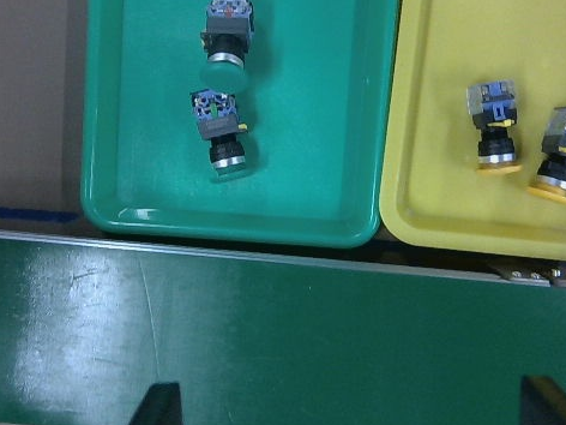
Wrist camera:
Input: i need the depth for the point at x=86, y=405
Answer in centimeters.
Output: About 45.2cm.
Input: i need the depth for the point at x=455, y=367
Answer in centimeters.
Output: About 43.5cm.
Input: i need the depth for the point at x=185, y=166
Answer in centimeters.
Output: About 49.3cm.
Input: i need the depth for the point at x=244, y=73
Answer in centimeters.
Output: About 42.8cm.
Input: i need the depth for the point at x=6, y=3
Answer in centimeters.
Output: About 48.6cm.
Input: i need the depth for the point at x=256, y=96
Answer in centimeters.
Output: About 48.3cm.
